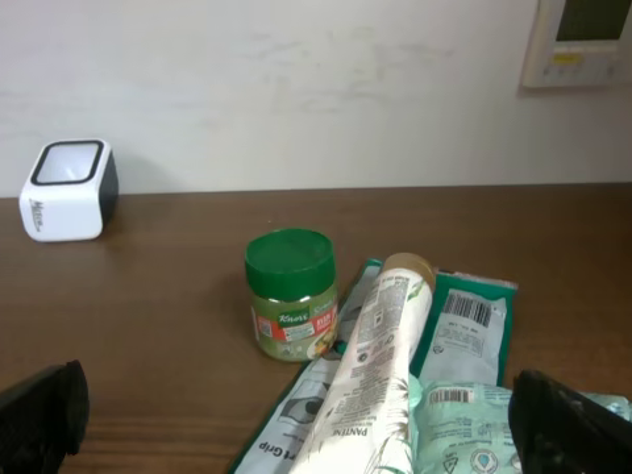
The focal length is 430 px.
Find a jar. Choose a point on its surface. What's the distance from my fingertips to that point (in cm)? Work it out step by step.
Where the fingertips would meet: at (286, 392), depth ≈ 9.5 cm
Jar: at (291, 310), depth ≈ 29.7 cm
Ahead = object depth − fingertip depth = 29.7 − 9.5 = 20.2 cm
Right of the fingertips ≈ 0.3 cm
Down from the fingertips ≈ 1.7 cm
Straight-line distance = √(ahead² + right² + down²) = √(20.2² + 0.3² + 1.7²) = 20.3 cm
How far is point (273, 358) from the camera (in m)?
0.330
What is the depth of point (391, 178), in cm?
62.3
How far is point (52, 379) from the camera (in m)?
0.087
